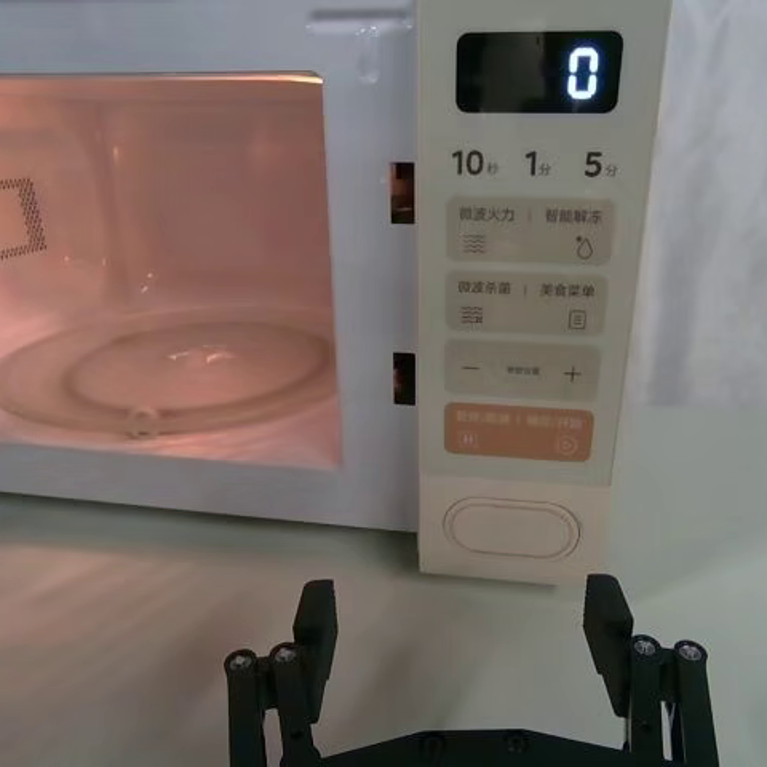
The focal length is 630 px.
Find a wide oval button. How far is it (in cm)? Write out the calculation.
Location: (483, 526)
Edges: (444, 523), (578, 533)
Size in the image = sqrt((578 - 444)^2 + (533 - 523)^2) = 134 px
Actual size ≈ 5.7 cm
Distance from the camera = focal length * actual size / size in the image = 630 * 5.7 / 134 = 26.8 cm
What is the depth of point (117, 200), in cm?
53.8
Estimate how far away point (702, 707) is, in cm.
13.3
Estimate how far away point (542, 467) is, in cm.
25.6
